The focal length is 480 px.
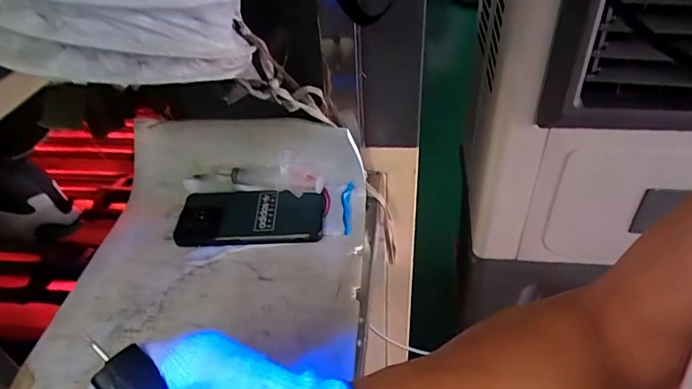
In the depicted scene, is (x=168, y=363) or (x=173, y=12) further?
(x=173, y=12)

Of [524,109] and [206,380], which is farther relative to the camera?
[524,109]

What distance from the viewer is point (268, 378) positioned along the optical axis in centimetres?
25.8

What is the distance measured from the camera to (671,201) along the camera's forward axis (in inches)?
27.17

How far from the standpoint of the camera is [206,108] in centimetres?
59.5

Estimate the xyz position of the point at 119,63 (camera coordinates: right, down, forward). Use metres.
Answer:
(-0.163, -0.094, 0.345)

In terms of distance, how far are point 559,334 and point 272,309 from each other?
257mm

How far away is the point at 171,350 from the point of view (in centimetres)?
27.6

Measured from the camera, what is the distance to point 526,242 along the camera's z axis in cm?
78.7

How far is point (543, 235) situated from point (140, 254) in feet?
1.96

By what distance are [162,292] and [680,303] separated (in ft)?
1.44

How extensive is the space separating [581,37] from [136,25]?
48.0 centimetres

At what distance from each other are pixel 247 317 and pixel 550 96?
1.493 ft

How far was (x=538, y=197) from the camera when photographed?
0.73m

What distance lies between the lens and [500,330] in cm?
34.6

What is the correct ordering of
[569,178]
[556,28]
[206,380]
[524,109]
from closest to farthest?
1. [206,380]
2. [556,28]
3. [524,109]
4. [569,178]

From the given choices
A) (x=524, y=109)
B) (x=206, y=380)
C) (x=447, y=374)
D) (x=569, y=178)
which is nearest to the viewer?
(x=206, y=380)

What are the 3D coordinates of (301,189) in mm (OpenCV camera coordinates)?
(-52, -5, 552)

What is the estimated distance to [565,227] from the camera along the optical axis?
756 millimetres

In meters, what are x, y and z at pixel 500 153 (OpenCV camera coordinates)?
(0.224, -0.059, 0.691)

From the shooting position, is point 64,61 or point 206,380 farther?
point 64,61

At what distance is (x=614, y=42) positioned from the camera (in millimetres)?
566

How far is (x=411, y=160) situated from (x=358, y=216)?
0.12 meters
